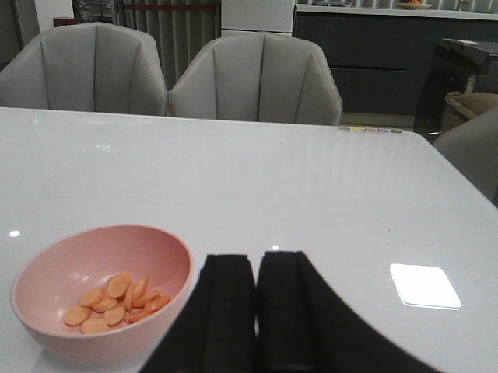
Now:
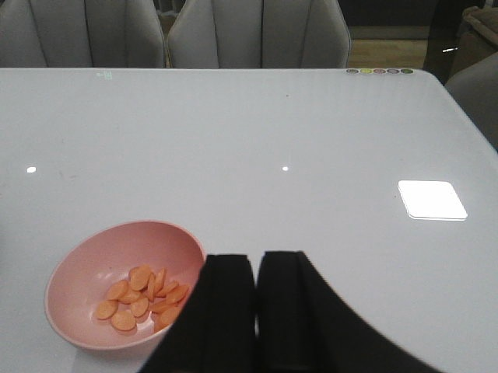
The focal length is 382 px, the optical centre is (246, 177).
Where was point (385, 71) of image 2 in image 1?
[375, 130]
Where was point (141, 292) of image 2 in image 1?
[118, 301]
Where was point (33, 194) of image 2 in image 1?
[17, 209]
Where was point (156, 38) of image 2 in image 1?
[159, 94]
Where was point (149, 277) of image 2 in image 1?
[129, 286]
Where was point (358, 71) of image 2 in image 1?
[349, 129]
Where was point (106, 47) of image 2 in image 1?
[110, 101]
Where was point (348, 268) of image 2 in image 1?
[342, 291]
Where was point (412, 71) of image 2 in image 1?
[400, 131]
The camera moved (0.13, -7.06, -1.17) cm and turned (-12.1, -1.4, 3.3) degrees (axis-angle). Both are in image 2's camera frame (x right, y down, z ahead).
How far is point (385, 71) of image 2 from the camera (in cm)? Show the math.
In image 1: (375, 130)
Lens distortion: small
Without the rotation = (375, 130) rotated by (12.1, 1.4, -3.3) degrees = (387, 36)
Disparity in y = 36 - 71 = -35 px
Pixels from centre = 36 - 177 = -141 px
Depth = (focal length * move down - pixels from centre * move ahead) / disparity = (382 * (-7.06) - (-141) * (-1.17)) / (-35) = (-2696.92 - 164.97) / (-35) = -2861.89 / (-35) = 81.8 cm
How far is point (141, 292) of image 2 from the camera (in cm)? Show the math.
In image 1: (118, 301)
Lens distortion: small
Without the rotation = (118, 301) rotated by (12.1, 1.4, -3.3) degrees = (139, 222)
Disparity in y = 222 - 292 = -70 px
Pixels from centre = 222 - 177 = 45 px
Depth = (focal length * move down - pixels from centre * move ahead) / disparity = (382 * (-7.06) - 45 * (-1.17)) / (-70) = (-2696.92 - (-52.65)) / (-70) = -2644.27 / (-70) = 37.8 cm
